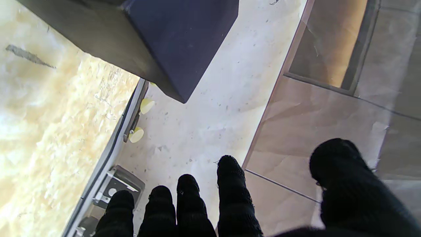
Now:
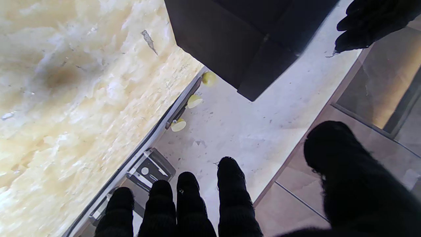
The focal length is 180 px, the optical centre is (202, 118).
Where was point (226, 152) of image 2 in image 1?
[191, 151]
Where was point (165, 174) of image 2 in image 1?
[135, 190]
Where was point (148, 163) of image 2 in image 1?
[114, 183]
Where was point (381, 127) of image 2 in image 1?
[338, 86]
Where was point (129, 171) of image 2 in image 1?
[95, 198]
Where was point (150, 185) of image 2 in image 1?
hidden
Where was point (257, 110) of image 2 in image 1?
[211, 99]
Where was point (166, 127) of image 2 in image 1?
[125, 140]
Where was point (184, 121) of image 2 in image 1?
[141, 129]
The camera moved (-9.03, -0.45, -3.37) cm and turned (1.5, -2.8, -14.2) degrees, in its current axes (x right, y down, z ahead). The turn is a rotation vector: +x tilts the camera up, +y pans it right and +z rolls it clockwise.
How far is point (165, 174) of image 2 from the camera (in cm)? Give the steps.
Same point in image 1: (135, 190)
Lens distortion: small
Without the rotation = (135, 190) rotated by (-1.5, 2.8, 14.2) degrees = (128, 177)
Parallax in x = 128 − 165 = -37 px
Pixels from centre = 128 − 202 = -74 px
Depth = (focal length × move right − pixels from centre × move ahead) ÷ parallax = (180 × (-9.03) − (-74) × (-3.37)) ÷ (-37) = (-1625.4 − 249.38) ÷ (-37) = -1874.78 ÷ (-37) = 50.7 cm
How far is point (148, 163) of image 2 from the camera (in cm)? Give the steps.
Same point in image 1: (114, 183)
Lens distortion: small
Without the rotation = (114, 183) rotated by (-1.5, 2.8, 14.2) degrees = (110, 164)
Parallax in x = 110 − 148 = -38 px
Pixels from centre = 110 − 202 = -92 px
Depth = (focal length × move right − pixels from centre × move ahead) ÷ parallax = (180 × (-9.03) − (-92) × (-3.37)) ÷ (-38) = (-1625.4 − 310.04) ÷ (-38) = -1935.44 ÷ (-38) = 50.9 cm
